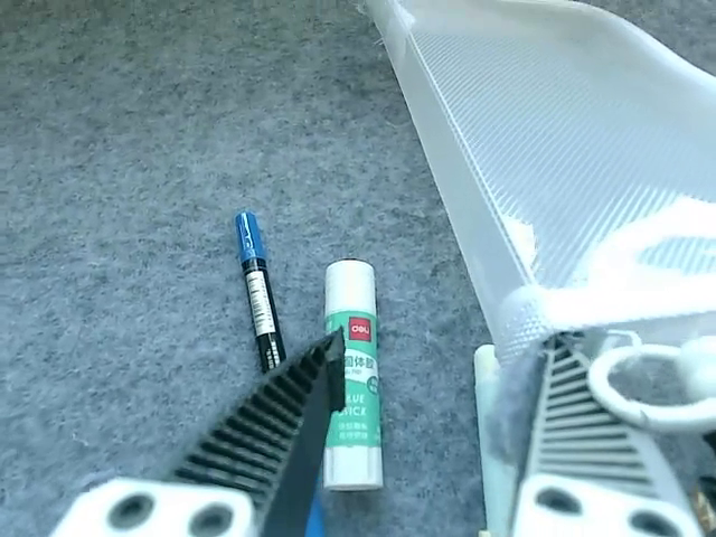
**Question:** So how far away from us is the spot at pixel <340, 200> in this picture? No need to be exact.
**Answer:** I'd estimate 24 centimetres.

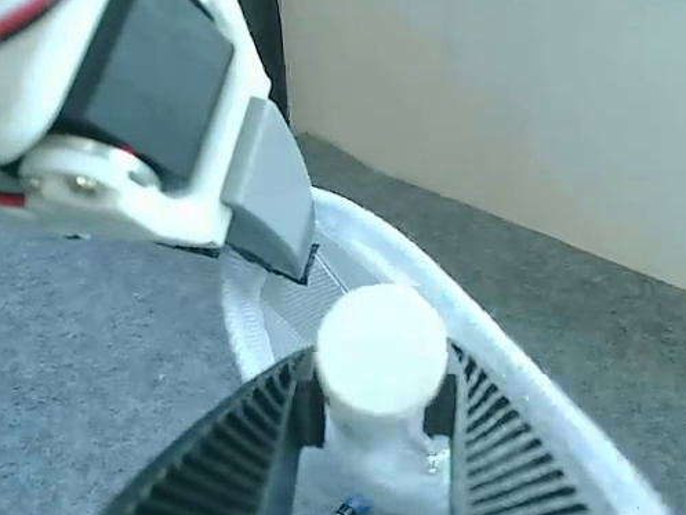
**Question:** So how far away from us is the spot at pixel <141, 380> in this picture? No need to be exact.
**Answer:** I'd estimate 42 centimetres.

